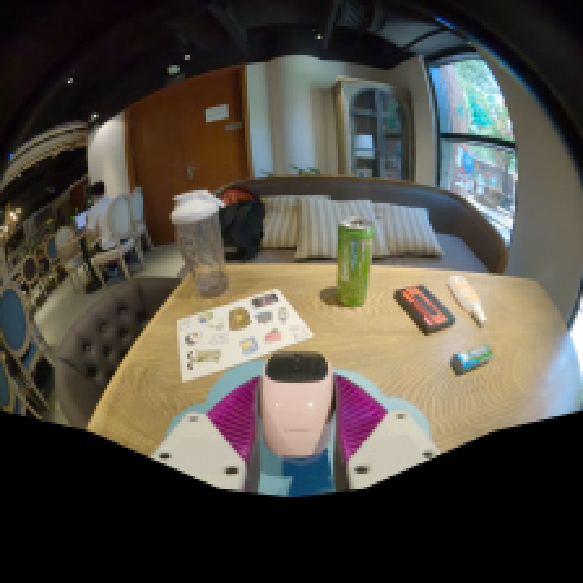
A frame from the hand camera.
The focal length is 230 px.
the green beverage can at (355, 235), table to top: 14.8cm
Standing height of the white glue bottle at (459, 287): 1.9cm
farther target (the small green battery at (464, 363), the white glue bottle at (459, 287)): the white glue bottle
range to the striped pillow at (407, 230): 106.2cm
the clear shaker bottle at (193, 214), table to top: 20.4cm
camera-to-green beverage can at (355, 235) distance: 33.2cm
